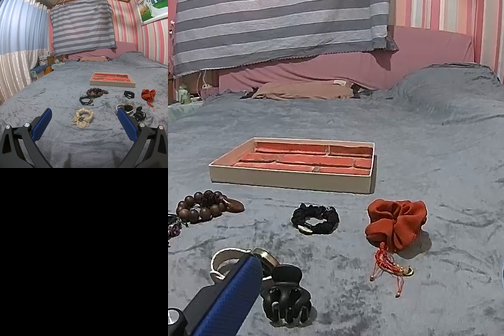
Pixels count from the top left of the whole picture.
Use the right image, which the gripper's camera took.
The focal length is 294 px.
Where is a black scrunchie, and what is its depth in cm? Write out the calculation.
Pixel: (315, 220)
Edge pixels: (291, 217), (339, 223)
Size in the image = sqrt((339 - 291)^2 + (223 - 217)^2) = 48 px
True size: about 6.9 cm
Depth = focal length * true size / size in the image = 294 * 6.9 / 48 = 42.3 cm
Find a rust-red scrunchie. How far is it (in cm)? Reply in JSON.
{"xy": [397, 224], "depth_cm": 35.9}
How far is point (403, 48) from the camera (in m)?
2.066
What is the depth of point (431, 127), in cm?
104.2
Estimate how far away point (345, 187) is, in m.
0.536
